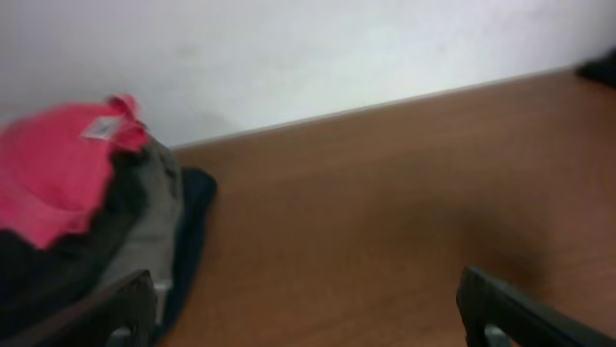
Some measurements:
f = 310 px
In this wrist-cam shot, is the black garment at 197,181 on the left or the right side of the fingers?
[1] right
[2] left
[2] left
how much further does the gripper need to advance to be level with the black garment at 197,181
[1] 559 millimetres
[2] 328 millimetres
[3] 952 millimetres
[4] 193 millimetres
[2] 328 millimetres
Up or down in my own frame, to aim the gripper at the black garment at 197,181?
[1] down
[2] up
[1] down
